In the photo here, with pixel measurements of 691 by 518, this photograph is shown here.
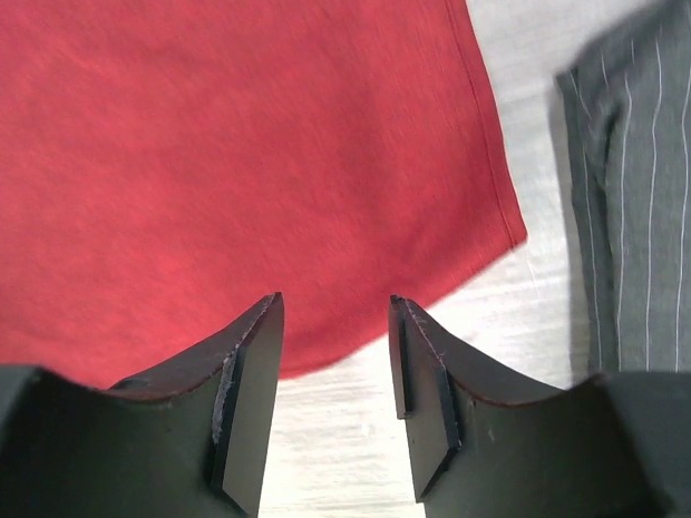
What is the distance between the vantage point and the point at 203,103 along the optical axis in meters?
0.262

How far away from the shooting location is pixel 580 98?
204 millimetres

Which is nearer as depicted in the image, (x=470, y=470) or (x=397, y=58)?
(x=470, y=470)

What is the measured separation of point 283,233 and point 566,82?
176 mm

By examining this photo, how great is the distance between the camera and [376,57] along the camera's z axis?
236mm

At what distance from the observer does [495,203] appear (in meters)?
0.243

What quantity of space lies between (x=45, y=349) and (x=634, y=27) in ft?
1.415

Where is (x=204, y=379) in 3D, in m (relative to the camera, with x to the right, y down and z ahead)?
(-0.024, 0.021, 0.075)

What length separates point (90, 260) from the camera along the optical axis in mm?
308

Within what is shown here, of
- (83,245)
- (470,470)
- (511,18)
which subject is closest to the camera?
(470,470)

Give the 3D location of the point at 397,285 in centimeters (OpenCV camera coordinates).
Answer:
(3.2, 1.6, 26.8)

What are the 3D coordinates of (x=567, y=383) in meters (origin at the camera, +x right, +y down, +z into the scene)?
(0.134, 0.075, 0.262)

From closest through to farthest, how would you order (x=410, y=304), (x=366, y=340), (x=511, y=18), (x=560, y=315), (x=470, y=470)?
(x=470, y=470)
(x=410, y=304)
(x=511, y=18)
(x=560, y=315)
(x=366, y=340)

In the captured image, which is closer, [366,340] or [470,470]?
[470,470]

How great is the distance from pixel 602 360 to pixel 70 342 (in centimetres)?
36.1

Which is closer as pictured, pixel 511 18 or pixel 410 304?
pixel 410 304

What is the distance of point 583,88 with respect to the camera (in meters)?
0.202

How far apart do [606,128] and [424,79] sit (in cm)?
9.5

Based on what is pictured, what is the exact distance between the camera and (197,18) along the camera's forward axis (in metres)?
0.250

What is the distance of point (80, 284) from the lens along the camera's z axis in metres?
0.315

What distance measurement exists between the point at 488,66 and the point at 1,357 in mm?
415

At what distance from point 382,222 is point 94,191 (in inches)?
7.75

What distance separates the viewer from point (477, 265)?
254 millimetres
